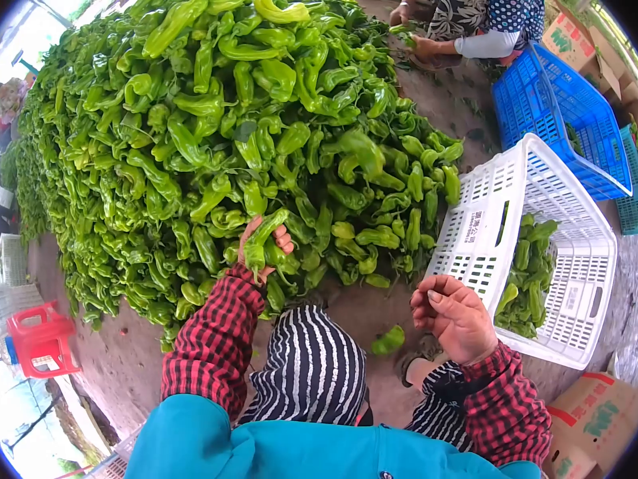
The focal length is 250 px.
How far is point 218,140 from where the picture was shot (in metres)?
0.47

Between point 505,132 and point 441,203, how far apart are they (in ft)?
1.34

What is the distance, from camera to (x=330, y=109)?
0.49m

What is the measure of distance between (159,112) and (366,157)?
454 mm

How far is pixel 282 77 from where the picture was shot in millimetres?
367

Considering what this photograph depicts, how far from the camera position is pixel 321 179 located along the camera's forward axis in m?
0.68

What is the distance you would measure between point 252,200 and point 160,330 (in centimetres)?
62.8

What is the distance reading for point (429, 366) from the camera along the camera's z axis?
47.9 cm

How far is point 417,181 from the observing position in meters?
0.58

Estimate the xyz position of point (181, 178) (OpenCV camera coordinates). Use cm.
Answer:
(-39.4, -17.4, 60.7)

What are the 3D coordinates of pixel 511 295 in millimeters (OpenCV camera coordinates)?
(483, 137, 459)

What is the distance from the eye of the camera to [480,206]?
47.2 centimetres

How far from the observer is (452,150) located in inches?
23.47

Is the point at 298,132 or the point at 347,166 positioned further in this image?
the point at 347,166

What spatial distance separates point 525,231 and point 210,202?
879 mm

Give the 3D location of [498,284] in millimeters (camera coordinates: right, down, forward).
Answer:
(294, 72, 316)

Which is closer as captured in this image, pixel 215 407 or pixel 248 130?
pixel 215 407

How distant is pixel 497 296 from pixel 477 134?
0.62m

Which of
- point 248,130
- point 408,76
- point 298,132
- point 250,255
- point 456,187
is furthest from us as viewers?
point 408,76

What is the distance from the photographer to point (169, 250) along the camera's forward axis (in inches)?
24.57

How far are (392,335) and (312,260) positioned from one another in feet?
1.00

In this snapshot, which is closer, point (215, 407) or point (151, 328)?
point (215, 407)

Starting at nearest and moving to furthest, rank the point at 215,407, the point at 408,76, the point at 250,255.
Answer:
the point at 215,407, the point at 250,255, the point at 408,76
